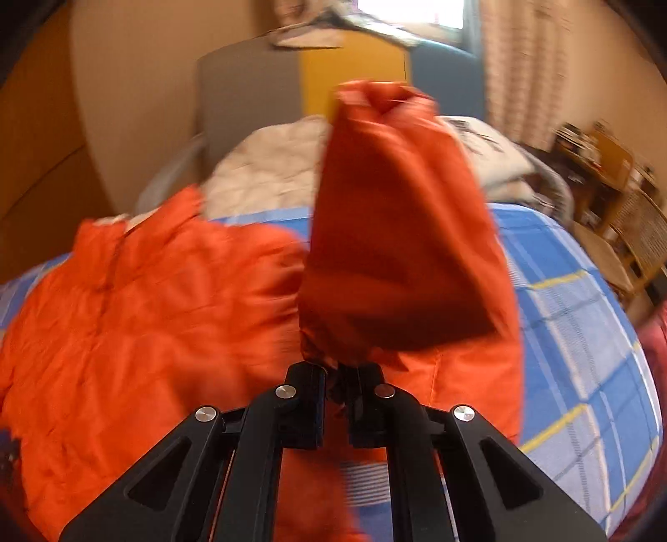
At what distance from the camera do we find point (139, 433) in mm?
108

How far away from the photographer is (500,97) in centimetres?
71.8

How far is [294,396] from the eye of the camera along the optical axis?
74 mm

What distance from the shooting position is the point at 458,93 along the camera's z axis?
70.1 cm

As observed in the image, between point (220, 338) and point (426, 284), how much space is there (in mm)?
148

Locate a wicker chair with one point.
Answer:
(626, 251)

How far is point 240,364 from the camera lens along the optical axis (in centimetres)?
14.9

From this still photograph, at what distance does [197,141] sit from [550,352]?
1.003 metres

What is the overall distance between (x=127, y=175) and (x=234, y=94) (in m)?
0.937

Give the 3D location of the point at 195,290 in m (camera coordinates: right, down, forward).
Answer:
(-0.114, 0.011, 0.190)

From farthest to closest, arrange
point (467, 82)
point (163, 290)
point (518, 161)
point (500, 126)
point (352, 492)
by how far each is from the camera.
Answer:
point (500, 126) → point (467, 82) → point (518, 161) → point (163, 290) → point (352, 492)

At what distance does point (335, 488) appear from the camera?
121 mm

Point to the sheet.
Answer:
[584, 334]

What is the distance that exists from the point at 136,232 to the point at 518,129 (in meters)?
1.422

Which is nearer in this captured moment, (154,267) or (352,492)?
(352,492)

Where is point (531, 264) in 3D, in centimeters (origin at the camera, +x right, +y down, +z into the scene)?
(25.5, -1.7, 26.2)

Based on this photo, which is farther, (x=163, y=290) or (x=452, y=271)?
(x=163, y=290)

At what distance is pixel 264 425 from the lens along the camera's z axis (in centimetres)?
6.0

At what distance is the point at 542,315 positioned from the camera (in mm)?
210
